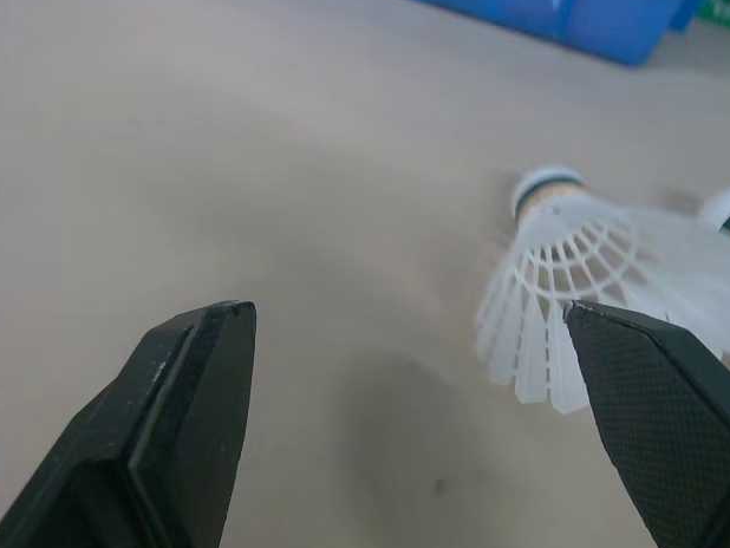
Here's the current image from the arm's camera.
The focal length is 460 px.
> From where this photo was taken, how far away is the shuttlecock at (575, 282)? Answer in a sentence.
The z-distance from the camera to the shuttlecock at (575, 282) is 15.9 cm.
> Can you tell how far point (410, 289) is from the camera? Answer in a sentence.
The estimated depth of point (410, 289) from the camera is 14.8 cm.
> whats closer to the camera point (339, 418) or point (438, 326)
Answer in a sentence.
Point (339, 418) and point (438, 326) differ in depth, and the closer of them is point (339, 418).
